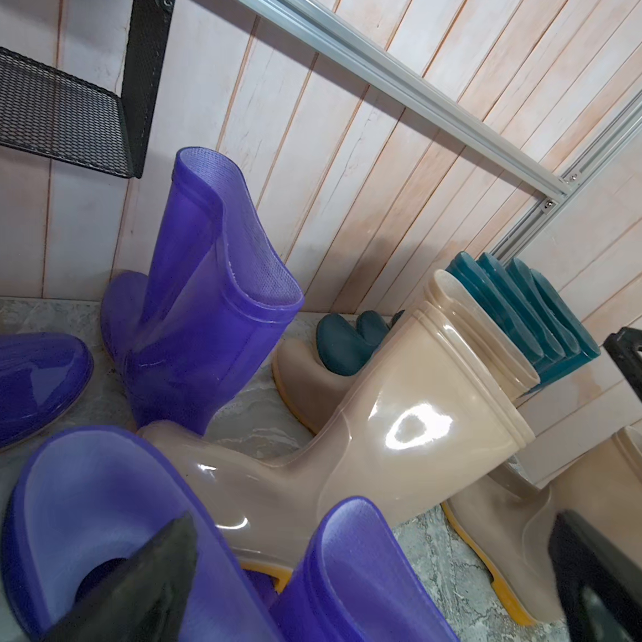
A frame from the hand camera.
the beige rain boot seen at (613, 483) from gripper fingertips: 43.0 centimeters
the purple boot seen at (196, 320) left or right of hand: left
